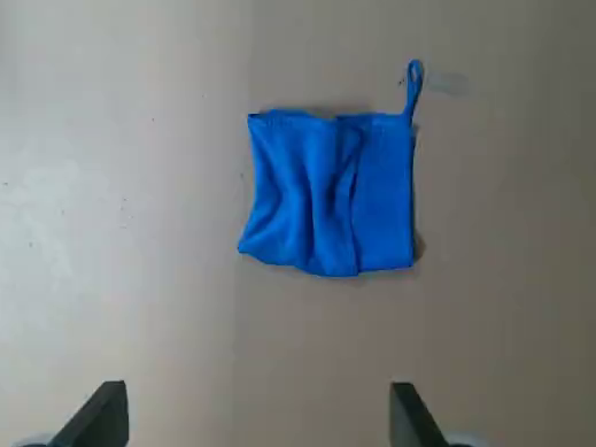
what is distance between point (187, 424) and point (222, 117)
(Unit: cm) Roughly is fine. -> 33 cm.
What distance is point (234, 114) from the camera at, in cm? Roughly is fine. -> 40 cm.
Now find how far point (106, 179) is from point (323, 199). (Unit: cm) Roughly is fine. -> 21 cm.
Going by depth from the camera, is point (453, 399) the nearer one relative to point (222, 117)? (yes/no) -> No.
